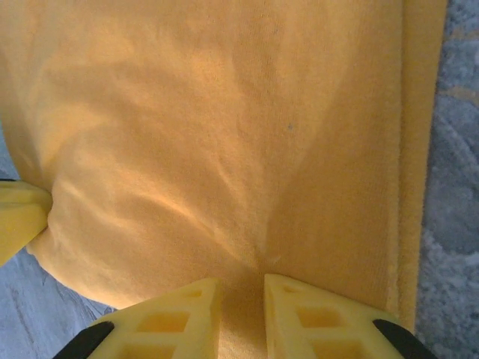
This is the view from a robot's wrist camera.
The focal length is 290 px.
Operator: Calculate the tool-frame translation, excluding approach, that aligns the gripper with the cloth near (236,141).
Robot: Left 0.2 cm / up 4.3 cm
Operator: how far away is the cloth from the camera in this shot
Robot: About 9.3 cm
